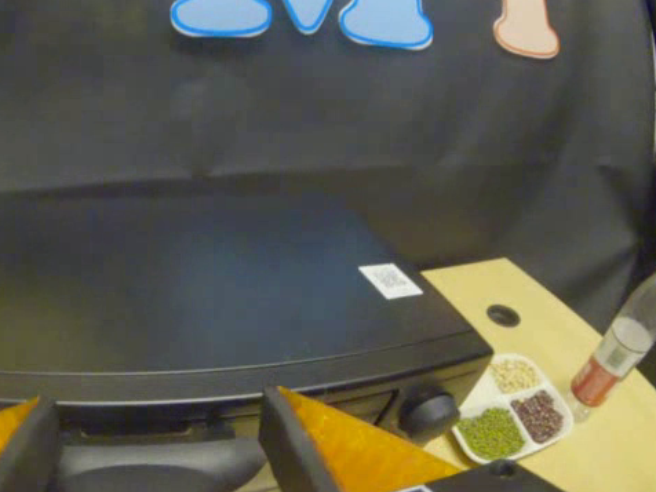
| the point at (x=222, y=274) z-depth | 26.0 centimeters. |
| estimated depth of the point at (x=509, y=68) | 62.2 centimeters. |
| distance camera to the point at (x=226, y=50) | 42.2 centimeters. |
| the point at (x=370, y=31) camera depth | 49.0 centimeters. |
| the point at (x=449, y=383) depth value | 23.8 centimeters. |
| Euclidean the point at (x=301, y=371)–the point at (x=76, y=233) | 19.7 centimeters. |
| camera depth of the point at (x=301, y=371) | 19.7 centimeters. |
